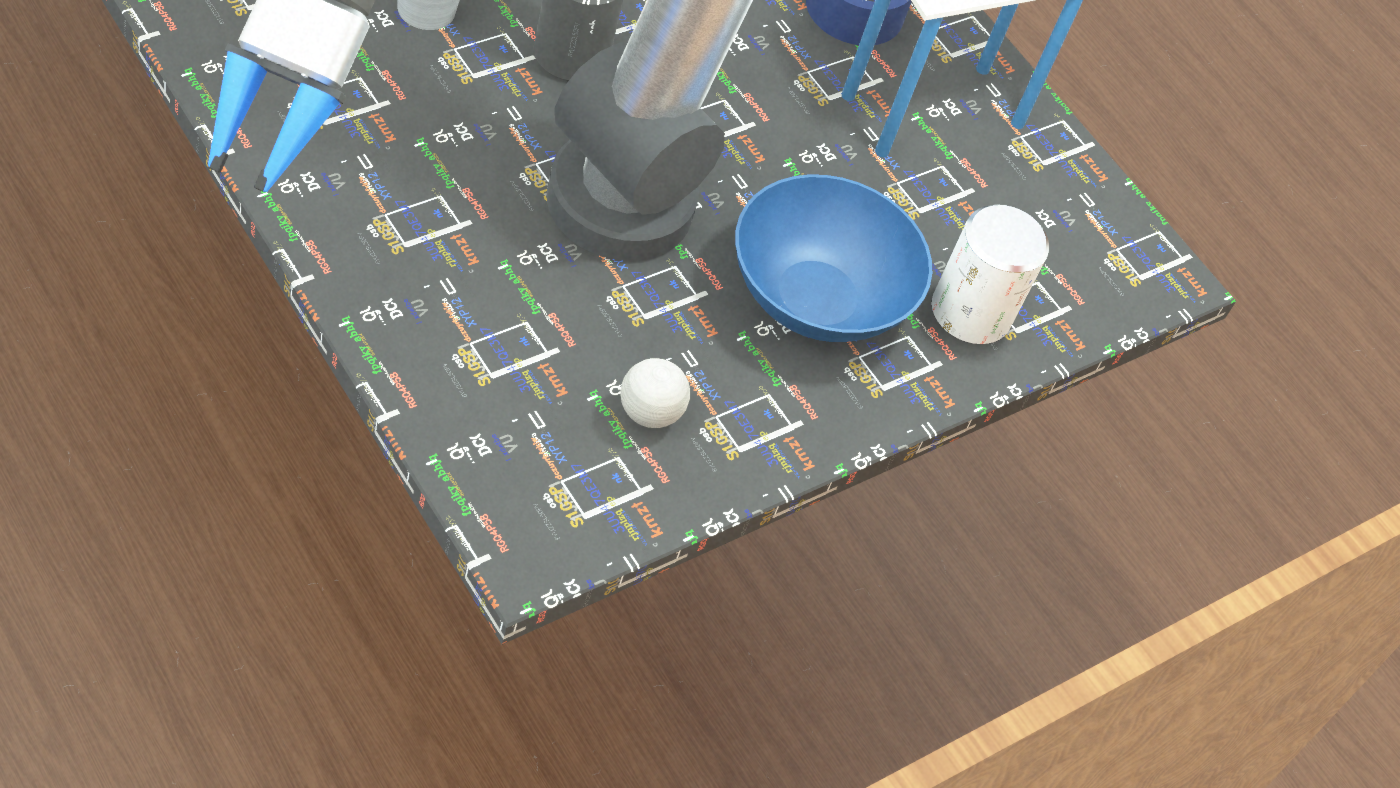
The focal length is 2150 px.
The estimated distance from pixel x=687, y=154 to the can at x=989, y=274 is 0.27 m.
The ball at x=655, y=393 has a depth from the camera of 1.73 m.
The distance between the lens and the can at x=989, y=274 is 1.81 m.
As the crow flies, the ball at x=655, y=393 to the bowl at x=832, y=257 is 0.27 m.
Pixel x=57, y=635 sits 2.24 m from the camera.
Of the two, pixel x=1003, y=55 and pixel x=687, y=154, the one nearest the camera is pixel x=687, y=154.
